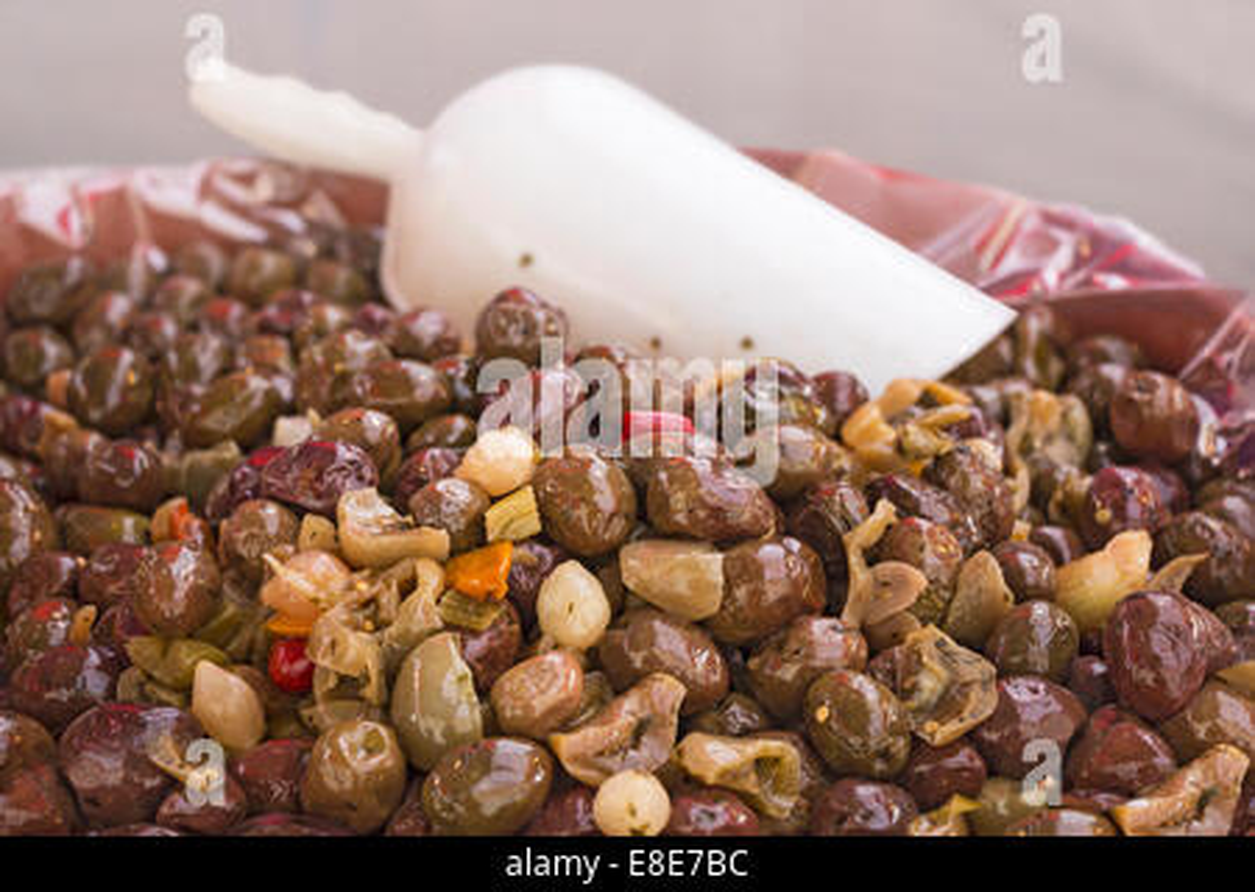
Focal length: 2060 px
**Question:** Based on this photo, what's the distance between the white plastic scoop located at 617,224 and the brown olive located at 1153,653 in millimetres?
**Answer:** 212 mm

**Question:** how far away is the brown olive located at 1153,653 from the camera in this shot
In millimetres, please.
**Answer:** 374 mm

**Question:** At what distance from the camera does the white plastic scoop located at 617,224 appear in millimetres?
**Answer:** 536 mm

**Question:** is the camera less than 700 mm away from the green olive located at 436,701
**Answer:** yep

